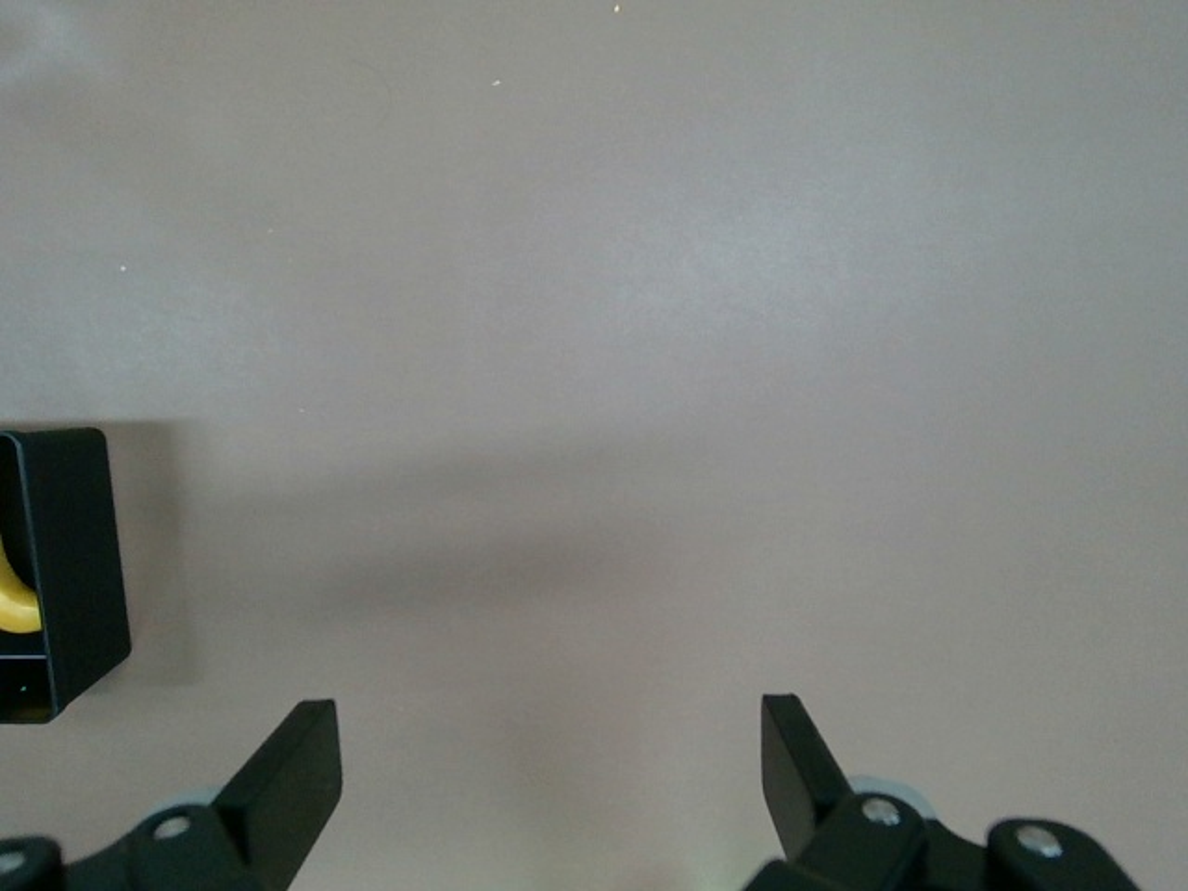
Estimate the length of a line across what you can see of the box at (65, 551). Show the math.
Physical span ≈ 23.1 cm
Edges: (65, 429), (65, 706)
Span in the image = 706 - 429 = 277 px
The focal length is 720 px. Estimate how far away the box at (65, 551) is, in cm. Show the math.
Distance from the camera = focal length · physical span / span in the image = 720 · 23.1 / 277 = 60.0 cm
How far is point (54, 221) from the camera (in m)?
0.622
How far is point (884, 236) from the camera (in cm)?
58.5
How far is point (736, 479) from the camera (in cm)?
62.1
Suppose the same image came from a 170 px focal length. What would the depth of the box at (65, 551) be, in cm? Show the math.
Distance from the camera = focal length · physical span / span in the image = 170 · 23.1 / 277 = 14.2 cm
